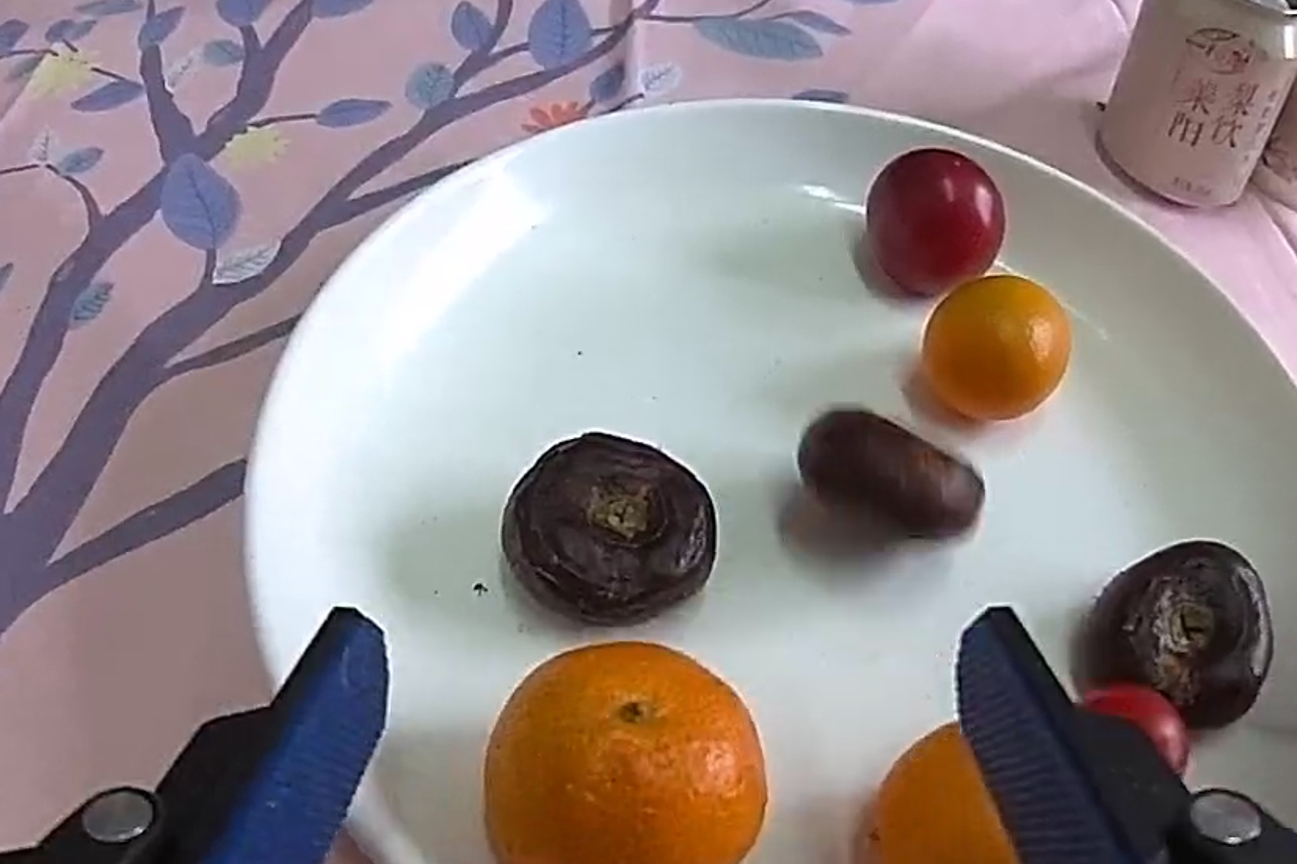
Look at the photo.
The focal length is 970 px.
Give your best guess for how wide the dark chestnut near x=609, y=526 is. 43 mm
Who's farther from the camera here, the dark chestnut near x=609, y=526 or the red tomato near x=932, y=199? the red tomato
Say the depth of the white plate near x=653, y=278. 264 mm
